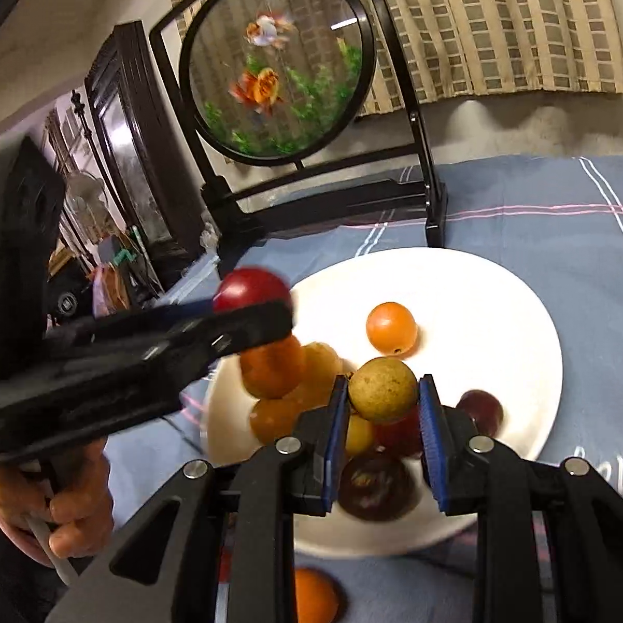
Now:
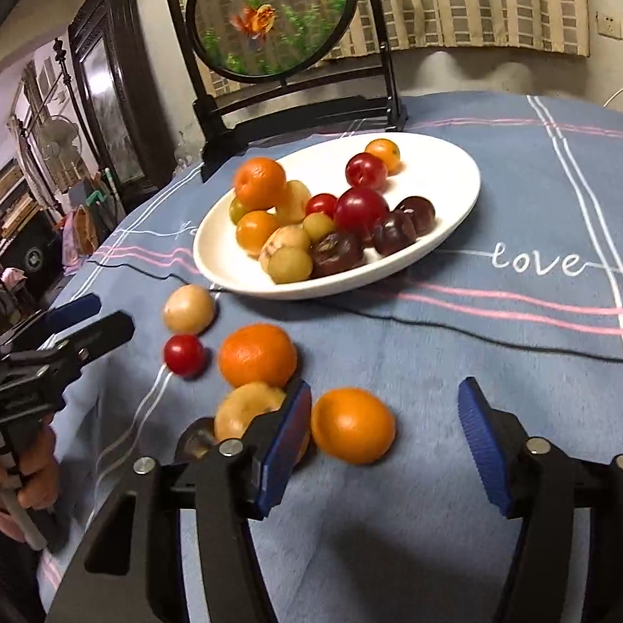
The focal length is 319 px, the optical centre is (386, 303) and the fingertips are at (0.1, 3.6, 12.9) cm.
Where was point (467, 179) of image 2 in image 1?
[543, 346]
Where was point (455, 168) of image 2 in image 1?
[527, 324]
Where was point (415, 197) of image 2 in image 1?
[478, 392]
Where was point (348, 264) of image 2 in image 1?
[391, 508]
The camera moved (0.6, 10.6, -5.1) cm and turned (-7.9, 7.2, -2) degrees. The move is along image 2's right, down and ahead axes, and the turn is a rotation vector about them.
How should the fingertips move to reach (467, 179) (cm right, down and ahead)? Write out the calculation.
Match in image 1: (543, 346)
Lens distortion: too large to triangulate
Depth by eye ≈ 23.7 cm
Right of the camera ≈ 6.5 cm
Down from the camera ≈ -10.0 cm
Offset = (right, down, depth) − fingertips = (6.5, -10.0, 23.7) − (0.1, 3.6, 12.9) = (6.4, -13.6, 10.8) cm
Is that point where the fingertips would close? no
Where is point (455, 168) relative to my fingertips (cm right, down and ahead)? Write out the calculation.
Match in image 1: (527, 324)
Lens distortion: too large to triangulate
Depth by eye ≈ 25.8 cm
Right of the camera ≈ 6.1 cm
Down from the camera ≈ -11.9 cm
Offset = (right, down, depth) − fingertips = (6.1, -11.9, 25.8) − (0.1, 3.6, 12.9) = (6.0, -15.5, 12.9) cm
Is that point where the fingertips would close? no
